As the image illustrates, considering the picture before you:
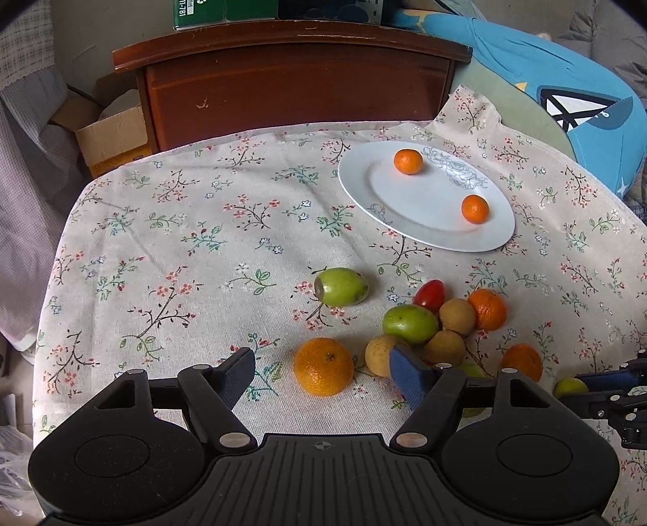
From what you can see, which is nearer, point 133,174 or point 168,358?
point 168,358

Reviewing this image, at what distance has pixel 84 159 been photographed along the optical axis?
0.346 meters

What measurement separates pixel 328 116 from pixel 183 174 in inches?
8.27

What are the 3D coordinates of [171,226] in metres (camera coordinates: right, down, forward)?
(-0.144, -0.049, 0.255)

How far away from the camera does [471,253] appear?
25.7cm

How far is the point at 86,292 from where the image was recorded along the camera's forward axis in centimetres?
19.7

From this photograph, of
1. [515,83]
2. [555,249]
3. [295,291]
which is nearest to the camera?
[295,291]

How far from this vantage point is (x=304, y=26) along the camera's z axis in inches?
9.79

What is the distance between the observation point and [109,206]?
0.268 m

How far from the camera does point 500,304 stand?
0.191m

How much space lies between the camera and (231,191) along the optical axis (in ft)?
0.956

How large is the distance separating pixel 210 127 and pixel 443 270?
0.313 m

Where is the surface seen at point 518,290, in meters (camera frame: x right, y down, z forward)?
(0.173, 0.010, 0.230)

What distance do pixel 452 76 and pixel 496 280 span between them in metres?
0.373

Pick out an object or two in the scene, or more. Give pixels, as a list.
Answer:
- green box [201,14]

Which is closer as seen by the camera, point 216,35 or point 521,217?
point 216,35

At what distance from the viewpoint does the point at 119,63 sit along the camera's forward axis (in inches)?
7.88

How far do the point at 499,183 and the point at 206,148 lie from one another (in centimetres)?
39.3
